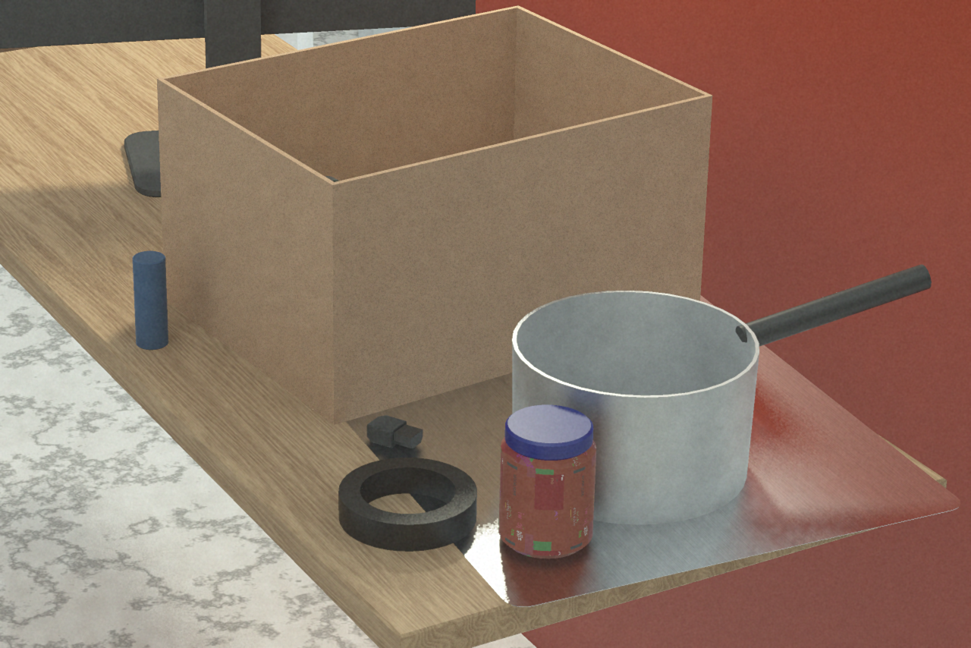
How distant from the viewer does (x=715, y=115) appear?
2.758 m

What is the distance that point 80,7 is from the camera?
2.625 m

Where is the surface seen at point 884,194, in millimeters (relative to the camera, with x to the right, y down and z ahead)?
(390, -127, 2528)

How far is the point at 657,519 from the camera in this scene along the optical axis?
205.2 centimetres

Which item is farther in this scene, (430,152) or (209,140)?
(430,152)

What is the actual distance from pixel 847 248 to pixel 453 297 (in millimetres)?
545

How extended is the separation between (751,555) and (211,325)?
596 mm

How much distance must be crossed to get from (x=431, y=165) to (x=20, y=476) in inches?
69.45

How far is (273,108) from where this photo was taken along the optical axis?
2.406 metres

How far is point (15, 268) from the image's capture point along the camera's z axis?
2.517 m

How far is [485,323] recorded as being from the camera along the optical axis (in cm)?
225.6

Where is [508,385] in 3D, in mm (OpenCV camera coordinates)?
(20, 54, 2271)

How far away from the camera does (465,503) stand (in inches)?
79.89

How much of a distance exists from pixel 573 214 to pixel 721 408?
307 mm

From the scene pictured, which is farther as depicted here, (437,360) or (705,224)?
(705,224)

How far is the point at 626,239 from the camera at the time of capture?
7.600 ft

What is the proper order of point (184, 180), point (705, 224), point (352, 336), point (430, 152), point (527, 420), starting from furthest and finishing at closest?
point (705, 224)
point (430, 152)
point (184, 180)
point (352, 336)
point (527, 420)

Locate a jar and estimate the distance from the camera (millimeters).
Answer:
[547, 482], 1966 millimeters
